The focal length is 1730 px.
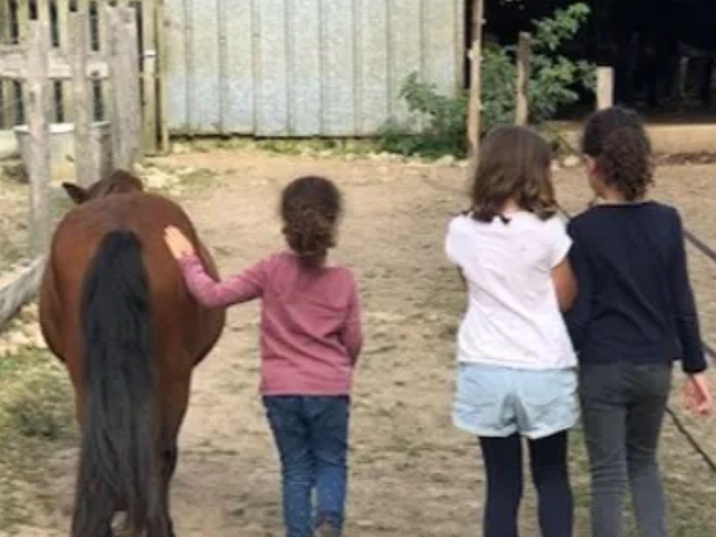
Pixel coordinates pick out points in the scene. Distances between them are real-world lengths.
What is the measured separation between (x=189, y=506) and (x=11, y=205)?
692cm

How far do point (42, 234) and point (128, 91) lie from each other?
2725 mm

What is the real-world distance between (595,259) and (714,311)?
5.08 m

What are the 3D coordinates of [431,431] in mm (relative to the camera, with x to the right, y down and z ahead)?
(303, 673, 7154)

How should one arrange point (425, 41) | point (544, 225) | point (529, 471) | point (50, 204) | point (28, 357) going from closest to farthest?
point (544, 225)
point (529, 471)
point (28, 357)
point (50, 204)
point (425, 41)

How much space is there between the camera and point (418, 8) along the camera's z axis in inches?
637

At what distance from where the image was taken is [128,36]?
496 inches

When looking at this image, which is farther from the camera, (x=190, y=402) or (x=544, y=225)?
(x=190, y=402)

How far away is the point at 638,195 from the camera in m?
4.59

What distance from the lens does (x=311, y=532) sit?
4.87m

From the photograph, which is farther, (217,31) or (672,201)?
(217,31)

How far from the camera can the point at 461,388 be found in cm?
459

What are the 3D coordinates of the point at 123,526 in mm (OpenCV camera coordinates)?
(-654, 721, 4846)

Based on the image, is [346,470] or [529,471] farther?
[529,471]

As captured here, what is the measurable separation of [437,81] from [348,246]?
16.6 ft

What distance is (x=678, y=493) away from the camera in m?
6.28

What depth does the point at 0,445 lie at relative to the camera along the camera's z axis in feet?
22.0

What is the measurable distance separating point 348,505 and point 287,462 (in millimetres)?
1312

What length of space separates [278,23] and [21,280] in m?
7.79

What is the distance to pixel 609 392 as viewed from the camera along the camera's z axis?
459cm

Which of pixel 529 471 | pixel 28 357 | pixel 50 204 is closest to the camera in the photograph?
pixel 529 471

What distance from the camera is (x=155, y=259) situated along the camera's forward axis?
4.98 meters

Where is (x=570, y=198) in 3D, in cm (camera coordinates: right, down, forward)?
(163, -54, 1323)
